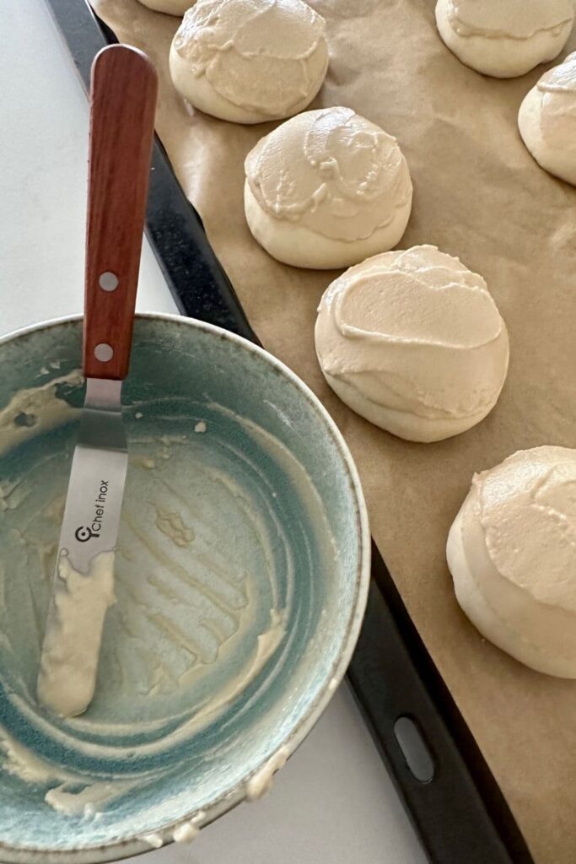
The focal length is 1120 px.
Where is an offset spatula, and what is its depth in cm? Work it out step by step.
Pixel: (100, 371)
Edges: (69, 714), (131, 50)
Size in the image = sqrt((131 - 69)**2 + (714 - 50)**2) = 667 px
Actual size ~ 20.6 cm
Distance = focal length * actual size / size in the image = 1120 * 20.6 / 667 = 34.6 cm
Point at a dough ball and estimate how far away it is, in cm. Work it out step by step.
Pixel: (414, 344)
Edges: (339, 277), (488, 411)
Size in the image = sqrt((488 - 339)**2 + (411 - 277)**2) = 200 px
Actual size ~ 8.0 cm
Distance = focal length * actual size / size in the image = 1120 * 8.0 / 200 = 44.8 cm
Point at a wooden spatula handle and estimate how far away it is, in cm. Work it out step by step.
Pixel: (116, 203)
Edges: (106, 376), (124, 45)
Size in the image = sqrt((124 - 106)**2 + (376 - 45)**2) = 331 px
Actual size ~ 9.8 cm
Distance = focal length * actual size / size in the image = 1120 * 9.8 / 331 = 33.2 cm
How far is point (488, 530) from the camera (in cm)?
40.6
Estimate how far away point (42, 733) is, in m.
0.343
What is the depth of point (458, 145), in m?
0.538
